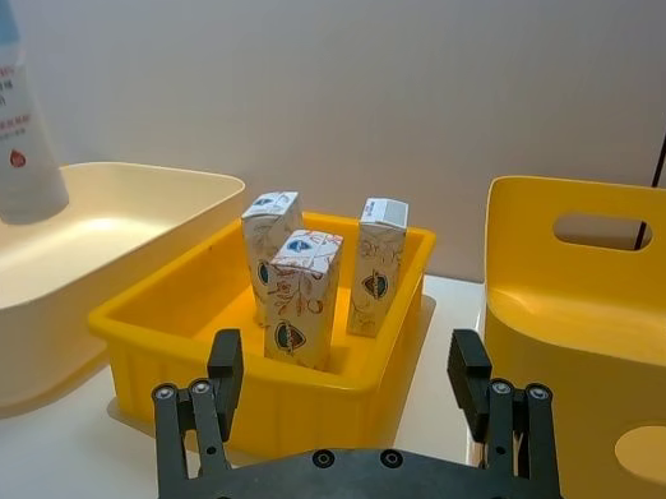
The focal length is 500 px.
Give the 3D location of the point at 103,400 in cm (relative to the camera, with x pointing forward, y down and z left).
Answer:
(33.1, 10.1, 15.4)

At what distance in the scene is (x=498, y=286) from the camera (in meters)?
0.49

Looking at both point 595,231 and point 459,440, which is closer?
point 459,440

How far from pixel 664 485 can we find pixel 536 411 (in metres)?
0.12

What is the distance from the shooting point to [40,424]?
30.9cm

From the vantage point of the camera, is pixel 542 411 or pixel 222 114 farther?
pixel 222 114

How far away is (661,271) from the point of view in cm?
44.9

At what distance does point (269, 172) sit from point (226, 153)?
5.7 cm

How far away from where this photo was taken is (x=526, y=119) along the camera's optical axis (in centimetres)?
45.5

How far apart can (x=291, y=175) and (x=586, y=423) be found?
1.321ft

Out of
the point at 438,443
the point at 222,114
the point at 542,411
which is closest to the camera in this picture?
the point at 542,411

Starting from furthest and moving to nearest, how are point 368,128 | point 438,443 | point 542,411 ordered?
point 368,128, point 438,443, point 542,411

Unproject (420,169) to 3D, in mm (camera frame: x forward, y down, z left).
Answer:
(503, -80, -87)

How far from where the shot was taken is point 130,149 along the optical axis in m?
0.61

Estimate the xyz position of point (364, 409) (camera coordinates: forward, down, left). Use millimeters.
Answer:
(255, 81, -16)

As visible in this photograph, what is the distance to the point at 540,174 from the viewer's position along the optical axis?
468 mm

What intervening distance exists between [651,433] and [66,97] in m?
0.69

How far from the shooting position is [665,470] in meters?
0.31

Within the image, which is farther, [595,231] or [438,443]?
[595,231]

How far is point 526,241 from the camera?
0.47m

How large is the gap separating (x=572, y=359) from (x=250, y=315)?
0.29 metres

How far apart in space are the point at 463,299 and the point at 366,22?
28.0cm

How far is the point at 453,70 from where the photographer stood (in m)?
0.46
